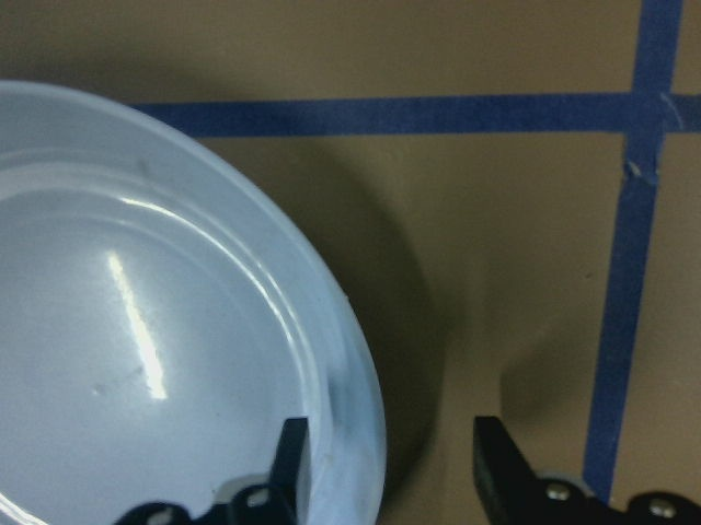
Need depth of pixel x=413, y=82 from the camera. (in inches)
about 5.4 in
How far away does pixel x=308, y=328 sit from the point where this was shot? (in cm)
about 15.4 cm
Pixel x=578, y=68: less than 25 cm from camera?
yep
